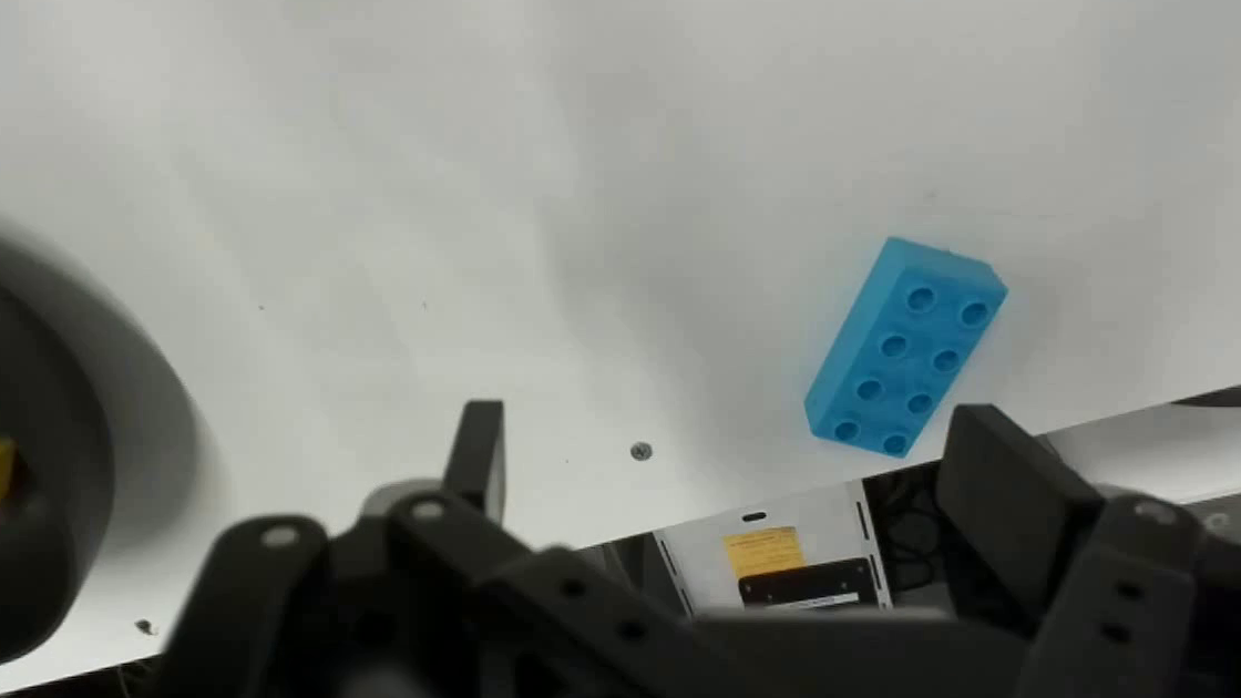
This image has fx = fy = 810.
How far should the jaws open to grab the blue block at (930,298) in inches? Format: JSON
Answer:
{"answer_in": 1.4}
How long is the blue block at (930,298), as best you can tell in inches? Format: JSON
Answer:
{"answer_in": 2.6}
How far off is the blue block at (930,298) from whoever took this picture in inches? Format: JSON
Answer:
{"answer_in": 9.2}
